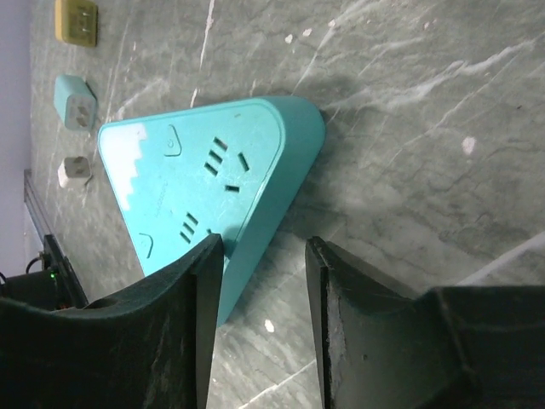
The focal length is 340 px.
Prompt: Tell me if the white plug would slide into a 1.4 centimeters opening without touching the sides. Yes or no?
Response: no

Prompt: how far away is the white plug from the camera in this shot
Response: It's about 35.8 centimeters away.

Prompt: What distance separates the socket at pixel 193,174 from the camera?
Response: About 15.3 centimeters.

